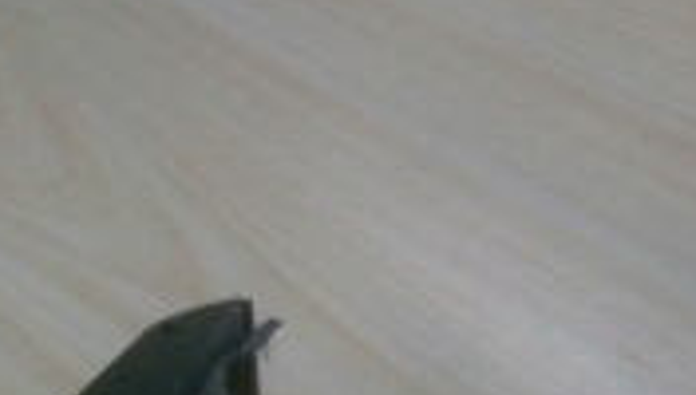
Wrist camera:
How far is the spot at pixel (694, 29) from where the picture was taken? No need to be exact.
~6 in

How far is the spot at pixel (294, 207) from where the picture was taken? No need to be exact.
~7 in

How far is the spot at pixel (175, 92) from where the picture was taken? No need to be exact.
~8 in

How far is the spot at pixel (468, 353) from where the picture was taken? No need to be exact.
~5 in

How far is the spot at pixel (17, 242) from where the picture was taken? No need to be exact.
~7 in

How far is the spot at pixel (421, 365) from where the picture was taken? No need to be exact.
~6 in

